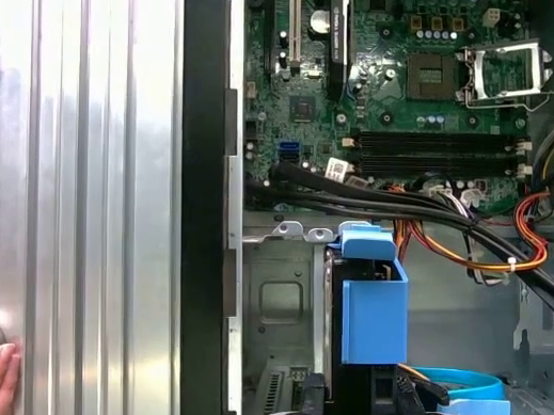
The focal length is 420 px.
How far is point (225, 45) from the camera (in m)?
0.195
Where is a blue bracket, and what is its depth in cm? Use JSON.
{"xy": [375, 303], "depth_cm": 12.6}
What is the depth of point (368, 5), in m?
0.360
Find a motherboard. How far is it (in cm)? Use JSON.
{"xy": [370, 82], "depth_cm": 35.8}
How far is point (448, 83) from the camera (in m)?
0.361
